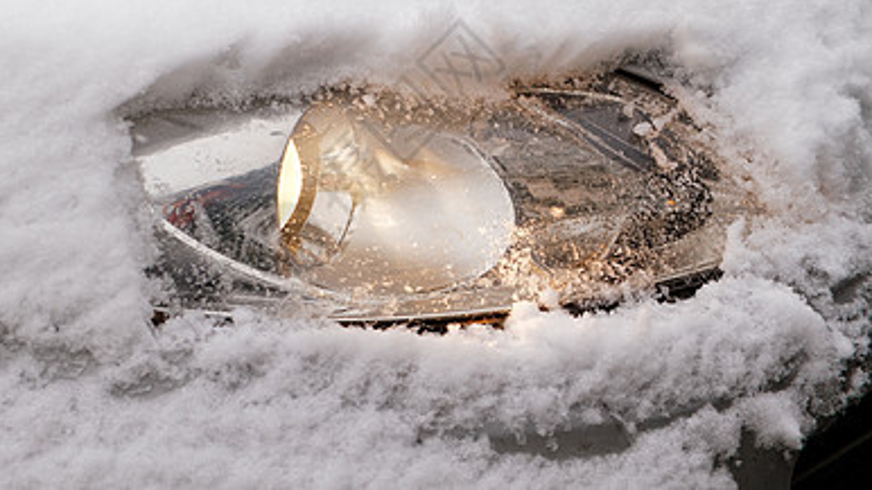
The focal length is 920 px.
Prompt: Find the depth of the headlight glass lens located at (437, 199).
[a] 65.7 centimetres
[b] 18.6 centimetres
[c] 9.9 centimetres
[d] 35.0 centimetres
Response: [a] 65.7 centimetres

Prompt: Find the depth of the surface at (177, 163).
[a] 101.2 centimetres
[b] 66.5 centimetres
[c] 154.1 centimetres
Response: [b] 66.5 centimetres

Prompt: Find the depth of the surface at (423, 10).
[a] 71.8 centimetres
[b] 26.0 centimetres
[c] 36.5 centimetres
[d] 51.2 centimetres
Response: [a] 71.8 centimetres

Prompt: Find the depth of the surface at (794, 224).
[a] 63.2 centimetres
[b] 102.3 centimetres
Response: [a] 63.2 centimetres

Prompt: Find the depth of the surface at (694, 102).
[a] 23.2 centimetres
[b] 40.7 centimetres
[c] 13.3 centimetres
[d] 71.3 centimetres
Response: [d] 71.3 centimetres

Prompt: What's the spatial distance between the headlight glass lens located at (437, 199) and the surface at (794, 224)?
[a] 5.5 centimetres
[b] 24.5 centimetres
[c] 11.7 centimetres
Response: [b] 24.5 centimetres

